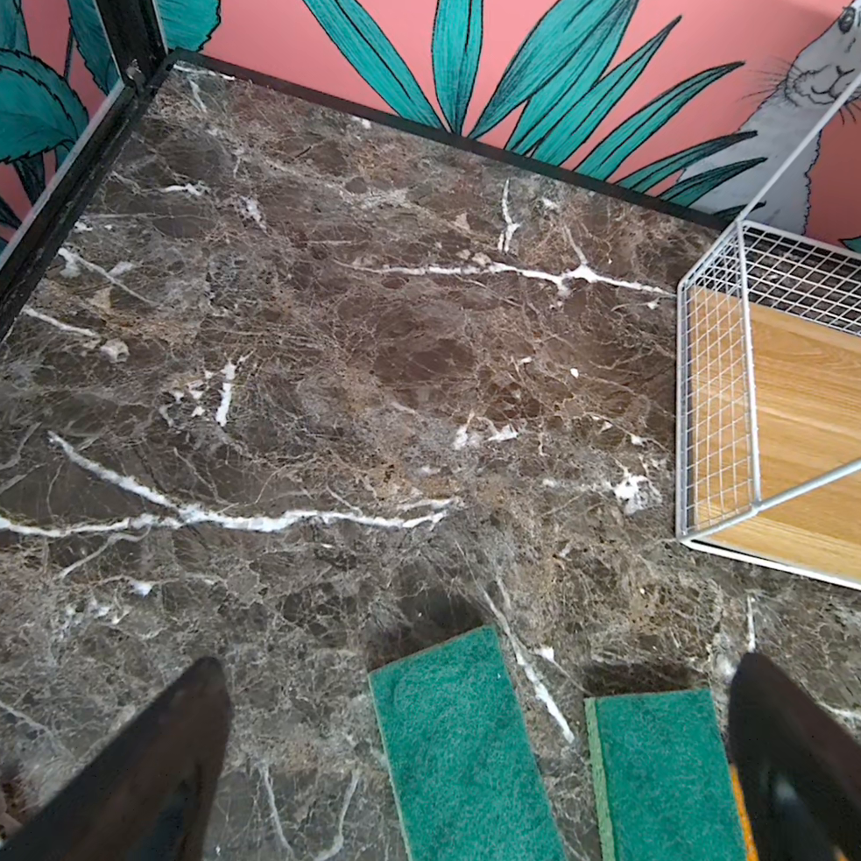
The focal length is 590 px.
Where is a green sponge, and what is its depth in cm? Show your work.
Location: (483, 839)
Edges: (397, 799), (533, 756)
Apparent size = sqrt((533 - 397)^2 + (799 - 756)^2) = 143 px
Physical size ≈ 6.9 cm
Depth = focal length * physical size / apparent size = 590 * 6.9 / 143 = 28.5 cm
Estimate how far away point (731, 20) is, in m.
0.42
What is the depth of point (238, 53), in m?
0.51
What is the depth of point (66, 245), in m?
0.39
